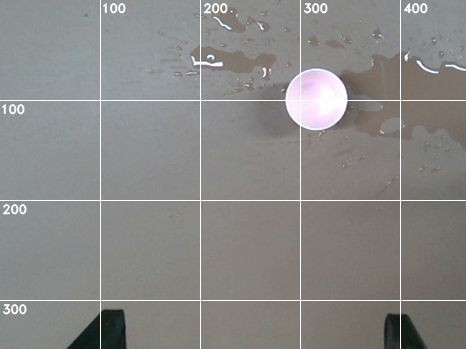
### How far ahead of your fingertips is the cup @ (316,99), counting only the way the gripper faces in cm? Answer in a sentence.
It's 41.6 centimeters.

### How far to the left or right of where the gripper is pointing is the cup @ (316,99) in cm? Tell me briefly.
Should be 5.1 centimeters to the right.

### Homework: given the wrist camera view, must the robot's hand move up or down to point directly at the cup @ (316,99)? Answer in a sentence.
Go up to aim at the cup @ (316,99).

